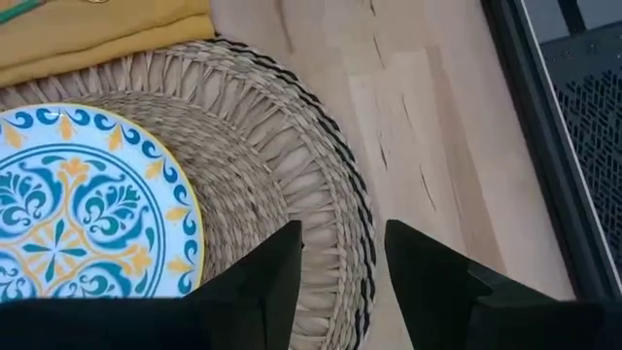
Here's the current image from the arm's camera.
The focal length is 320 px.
- My hand camera: how far up or down to the yellow napkin at 72,34 from my aim? (Unit: inches) Roughly is fine.
= 3 up
- Which way is the plate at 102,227, left or right of the gripper jaws?
= left
- How far does the hand need to go straight ahead to be even with the yellow napkin at 72,34? (Unit: inches) Roughly is fine. Just the number.
= 6
- How far do I shift left or right to line up with the yellow napkin at 72,34? (Unit: inches) Roughly is fine.
= 8 to the left
- How far forward is the plate, measured from the fingertips along where the gripper points? (Unit: inches) Roughly is fine. Just the number.
= 4
